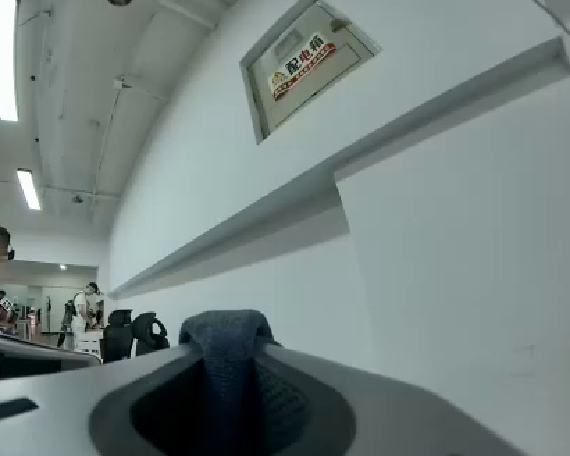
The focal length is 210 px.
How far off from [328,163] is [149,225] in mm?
1443

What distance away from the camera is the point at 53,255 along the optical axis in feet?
8.166

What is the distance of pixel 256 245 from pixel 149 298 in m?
1.566

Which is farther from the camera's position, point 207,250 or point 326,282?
point 207,250

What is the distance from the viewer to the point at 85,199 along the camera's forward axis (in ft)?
8.310

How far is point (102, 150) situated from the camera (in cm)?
187.4

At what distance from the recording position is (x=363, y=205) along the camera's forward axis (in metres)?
0.505

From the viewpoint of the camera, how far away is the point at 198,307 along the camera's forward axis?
1.089 meters

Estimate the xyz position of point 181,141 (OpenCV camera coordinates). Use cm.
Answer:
(-63.3, -57.0, 117.3)

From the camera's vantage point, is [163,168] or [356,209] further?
[163,168]

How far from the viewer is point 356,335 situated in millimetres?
560

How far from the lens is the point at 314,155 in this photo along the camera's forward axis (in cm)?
53.8

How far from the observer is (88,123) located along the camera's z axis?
156.1cm

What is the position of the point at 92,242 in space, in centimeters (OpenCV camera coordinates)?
(-391.3, 27.1, 314.8)

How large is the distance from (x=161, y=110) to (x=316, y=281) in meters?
2.130

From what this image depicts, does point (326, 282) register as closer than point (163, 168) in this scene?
Yes

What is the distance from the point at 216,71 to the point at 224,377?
1.370m

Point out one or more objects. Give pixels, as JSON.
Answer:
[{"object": "cloth", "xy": [227, 405]}]
